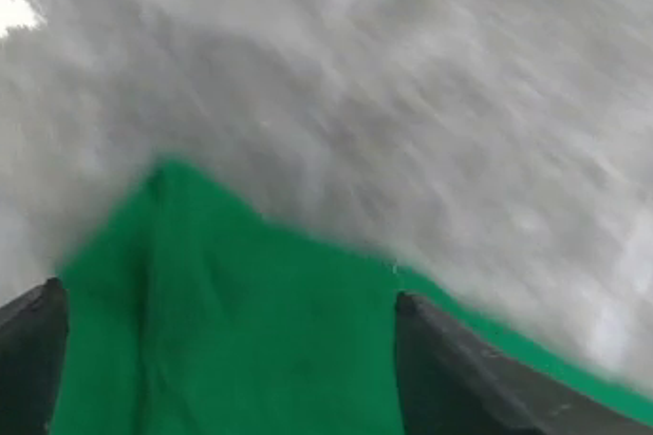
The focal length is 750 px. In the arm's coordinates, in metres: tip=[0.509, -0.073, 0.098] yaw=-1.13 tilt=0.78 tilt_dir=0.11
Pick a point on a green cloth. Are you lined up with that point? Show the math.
Green cloth: at (228, 426)
Going straight down, the gripper lands at: (165, 242)
Offset right in the picture ~ 0.017 m
Offset up in the picture ~ -0.055 m
Picture right, in the arm's axes = (cos(yaw), sin(yaw)) = (cos(-1.13), sin(-1.13)) = (0.427, -0.904)
Picture up, in the arm's axes = (-sin(yaw), cos(yaw)) = (0.904, 0.427)
Move = offset right * picture right + offset up * picture up = 0.017 * (0.427, -0.904) + (-0.055) * (0.904, 0.427) = (-0.042, -0.039) m
New position = tip + move = (0.509, -0.073) + (-0.042, -0.039) = (0.467, -0.112) m
Length of the move = sqrt((-0.042)**2 + (-0.039)**2) = 0.057 m
Lined up (within 0.02 m)? 0.057 >= 0.02, so no
